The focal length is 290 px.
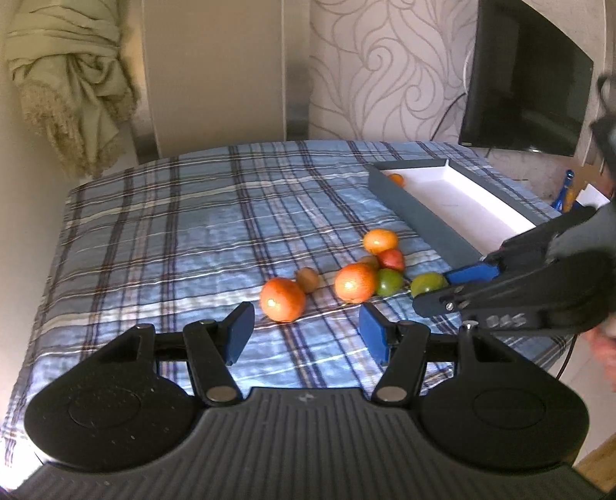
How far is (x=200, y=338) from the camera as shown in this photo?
0.09 meters

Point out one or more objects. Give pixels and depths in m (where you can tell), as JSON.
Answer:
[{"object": "black TV", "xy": [523, 77], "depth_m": 0.616}, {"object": "curtain", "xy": [69, 77]}]

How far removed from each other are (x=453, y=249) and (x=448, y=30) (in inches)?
28.20

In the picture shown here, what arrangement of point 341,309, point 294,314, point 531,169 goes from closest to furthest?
point 294,314, point 341,309, point 531,169

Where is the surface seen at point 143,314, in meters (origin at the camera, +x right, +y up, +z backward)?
(-0.160, -0.071, -0.243)

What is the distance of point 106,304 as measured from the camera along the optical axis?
24.8 cm

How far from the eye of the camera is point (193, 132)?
0.56 m

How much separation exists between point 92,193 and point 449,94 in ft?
3.07

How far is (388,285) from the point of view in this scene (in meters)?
0.26

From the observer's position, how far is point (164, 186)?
1.424 ft

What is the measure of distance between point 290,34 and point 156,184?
1.300ft

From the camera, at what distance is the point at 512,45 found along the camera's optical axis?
53.9 centimetres

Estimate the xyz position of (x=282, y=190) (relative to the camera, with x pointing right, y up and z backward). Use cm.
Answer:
(-3.7, 7.9, -43.6)

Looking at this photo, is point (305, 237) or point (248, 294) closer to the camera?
point (248, 294)

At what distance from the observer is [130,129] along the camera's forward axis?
1.625 feet

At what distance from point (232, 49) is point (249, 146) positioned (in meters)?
0.22

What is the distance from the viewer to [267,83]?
21.34 inches

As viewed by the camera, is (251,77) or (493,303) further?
(251,77)
